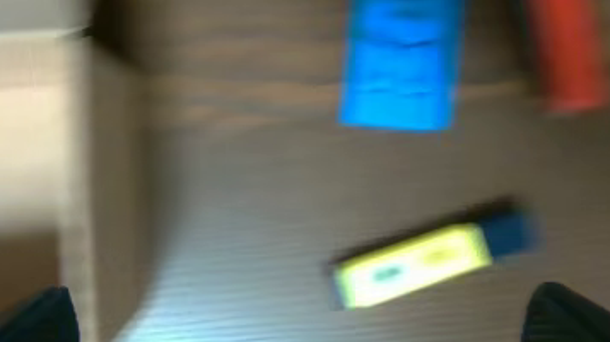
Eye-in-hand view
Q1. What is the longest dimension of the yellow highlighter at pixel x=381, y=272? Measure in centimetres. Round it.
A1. About 11 cm.

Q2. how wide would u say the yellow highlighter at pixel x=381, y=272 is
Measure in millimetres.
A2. Around 28 mm across.

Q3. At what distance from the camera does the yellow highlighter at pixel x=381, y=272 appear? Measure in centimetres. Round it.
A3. Approximately 30 cm.

